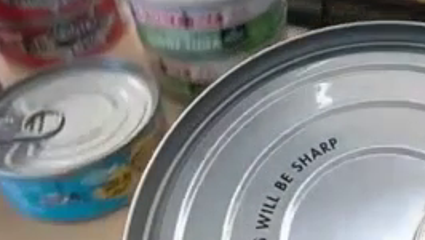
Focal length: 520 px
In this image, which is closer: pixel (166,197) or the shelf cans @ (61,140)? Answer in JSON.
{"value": "pixel (166,197)"}

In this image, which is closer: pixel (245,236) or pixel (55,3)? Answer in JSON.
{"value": "pixel (245,236)"}

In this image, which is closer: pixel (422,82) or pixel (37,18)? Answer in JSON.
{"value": "pixel (422,82)"}

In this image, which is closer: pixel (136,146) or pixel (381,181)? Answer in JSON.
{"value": "pixel (381,181)"}

